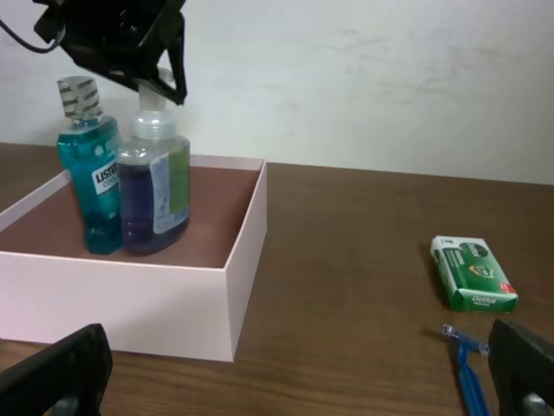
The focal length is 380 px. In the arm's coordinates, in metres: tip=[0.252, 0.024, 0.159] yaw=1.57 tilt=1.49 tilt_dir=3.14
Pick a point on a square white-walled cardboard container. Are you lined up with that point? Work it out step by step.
Square white-walled cardboard container: pixel (107, 306)
Where the gripper would land if it went straight down: below the picture
Gap right in the picture ≈ -0.126 m
Gap up in the picture ≈ 0.131 m
Picture right, in the arm's axes = (cos(yaw), sin(yaw)) = (cos(1.57), sin(1.57)) = (0.001, 1.000)
Picture up, in the arm's axes = (-sin(yaw), cos(yaw)) = (-1.000, 0.001)
Move = gap right * picture right + gap up * picture up = -0.126 * (0.001, 1.000) + 0.131 * (-1.000, 0.001) = (-0.131, -0.126) m
Goal = tip + move = (0.252, 0.024) + (-0.131, -0.126) = (0.121, -0.102) m
Length of the move = sqrt((-0.131)^2 + (-0.126)^2) = 0.182 m
Lined up (within 0.02 m)? 0.182 >= 0.02, so no
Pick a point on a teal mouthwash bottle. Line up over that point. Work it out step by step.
Teal mouthwash bottle: pixel (97, 173)
Where the gripper would land if it went straight down: below the picture
Gap right in the picture ≈ -0.181 m
Gap up in the picture ≈ 0.258 m
Picture right, in the arm's axes = (cos(yaw), sin(yaw)) = (cos(1.57), sin(1.57)) = (0.001, 1.000)
Picture up, in the arm's axes = (-sin(yaw), cos(yaw)) = (-1.000, 0.001)
Move = gap right * picture right + gap up * picture up = -0.181 * (0.001, 1.000) + 0.258 * (-1.000, 0.001) = (-0.258, -0.181) m
Goal = tip + move = (0.252, 0.024) + (-0.258, -0.181) = (-0.006, -0.157) m
Length of the move = sqrt((-0.258)^2 + (-0.181)^2) = 0.315 m
Lined up to begin with (within 0.02 m)? 0.315 >= 0.02, so no
